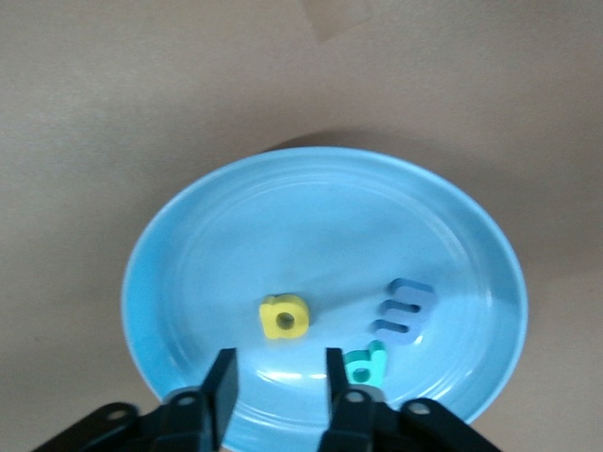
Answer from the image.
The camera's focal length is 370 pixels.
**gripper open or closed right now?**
Open

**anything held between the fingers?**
No, nothing held

**Need depth of the blue plate located at <311, 216> from the camera. (Unit: cm)**
17.4 cm

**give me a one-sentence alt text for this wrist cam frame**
A blue plate with a few colourful toy letters on it sits on a plain beige surface, with black gripper fingers at the bottom edge.

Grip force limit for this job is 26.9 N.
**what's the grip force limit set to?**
26.9 N

